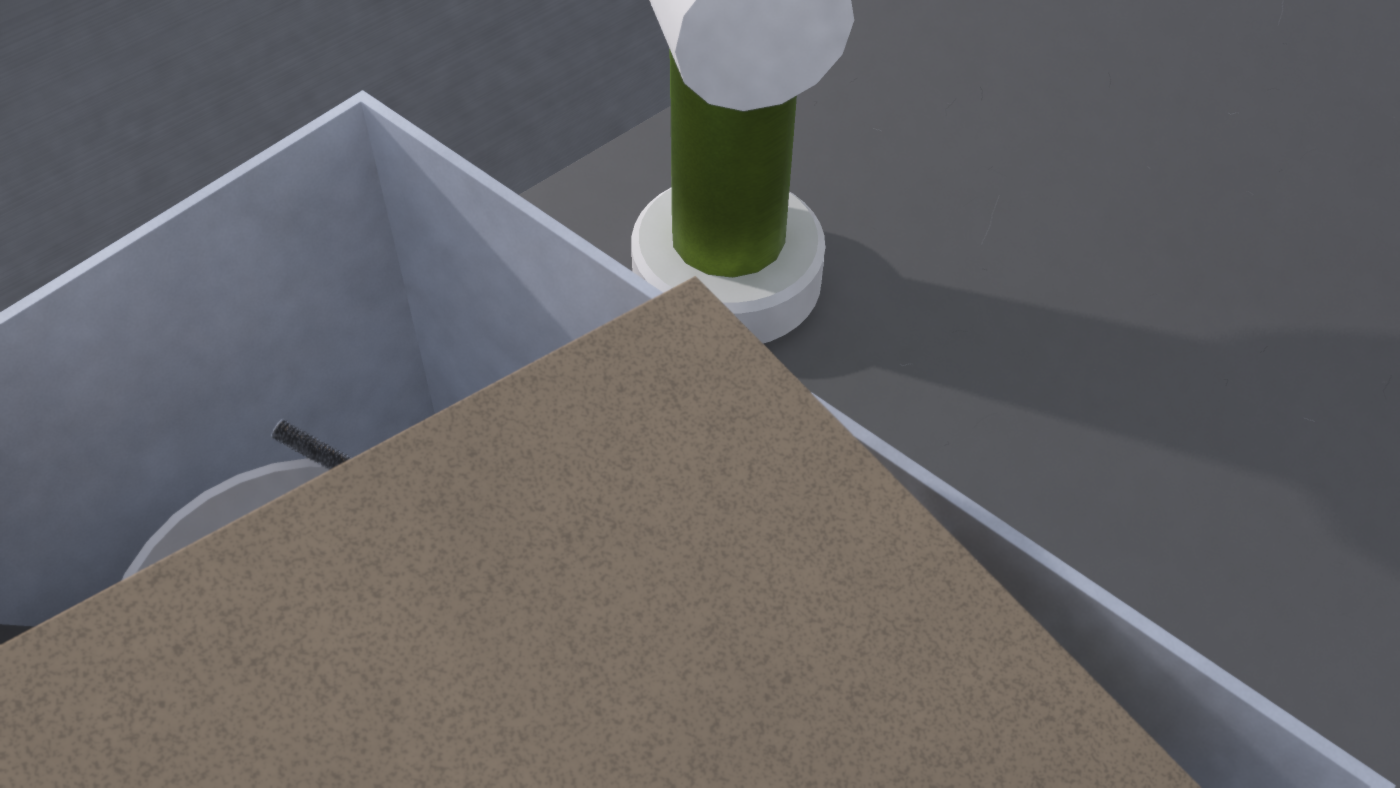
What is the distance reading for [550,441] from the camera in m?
0.348

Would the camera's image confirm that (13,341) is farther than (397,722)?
Yes

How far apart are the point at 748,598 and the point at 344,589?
96 millimetres

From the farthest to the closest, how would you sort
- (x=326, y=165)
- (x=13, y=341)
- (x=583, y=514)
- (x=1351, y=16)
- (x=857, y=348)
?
1. (x=1351, y=16)
2. (x=857, y=348)
3. (x=326, y=165)
4. (x=13, y=341)
5. (x=583, y=514)

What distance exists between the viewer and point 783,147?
651 mm

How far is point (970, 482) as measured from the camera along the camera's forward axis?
668 mm

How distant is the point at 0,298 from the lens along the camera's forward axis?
0.978 meters

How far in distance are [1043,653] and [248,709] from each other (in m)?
0.193

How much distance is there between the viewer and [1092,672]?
1.308 feet

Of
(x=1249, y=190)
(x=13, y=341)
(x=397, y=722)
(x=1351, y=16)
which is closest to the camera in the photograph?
(x=397, y=722)

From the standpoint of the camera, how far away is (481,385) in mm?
589

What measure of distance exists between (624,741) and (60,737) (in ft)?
0.378

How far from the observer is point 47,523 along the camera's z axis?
49.8cm

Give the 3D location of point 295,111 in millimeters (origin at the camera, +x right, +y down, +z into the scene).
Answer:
(-312, -218, 1061)

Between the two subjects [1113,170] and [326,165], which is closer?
[326,165]

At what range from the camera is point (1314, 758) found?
352 millimetres

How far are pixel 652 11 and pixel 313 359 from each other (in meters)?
0.806

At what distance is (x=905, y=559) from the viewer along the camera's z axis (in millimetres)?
356

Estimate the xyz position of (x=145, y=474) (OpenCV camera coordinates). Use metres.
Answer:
(-0.211, 0.031, 0.523)

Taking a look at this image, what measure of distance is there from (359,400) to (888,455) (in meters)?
0.282

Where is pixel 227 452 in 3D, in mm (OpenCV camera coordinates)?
(-190, 23, 552)

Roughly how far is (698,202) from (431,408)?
0.532 feet
